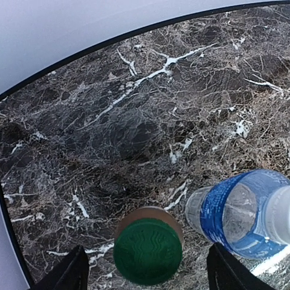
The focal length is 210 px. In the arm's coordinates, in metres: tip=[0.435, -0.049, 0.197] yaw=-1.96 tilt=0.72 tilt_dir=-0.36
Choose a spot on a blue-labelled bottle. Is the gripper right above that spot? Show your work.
Blue-labelled bottle: pixel (239, 214)
Spot straight below the gripper: (149, 250)
Gap right in the picture ≈ 0.052 m
Gap up in the picture ≈ 0.017 m
Picture right, in the arm's axes = (cos(yaw), sin(yaw)) = (cos(-1.96), sin(-1.96)) = (-0.379, -0.925)
Picture up, in the arm's axes = (-sin(yaw), cos(yaw)) = (0.925, -0.379)
Move = gap right * picture right + gap up * picture up = 0.052 * (-0.379, -0.925) + 0.017 * (0.925, -0.379) = (-0.004, -0.055) m
Goal = tip + move = (0.435, -0.049) + (-0.004, -0.055) = (0.431, -0.104) m
Length of the move = sqrt((-0.004)^2 + (-0.055)^2) = 0.055 m
Lined up (within 0.02 m)? 0.055 >= 0.02, so no
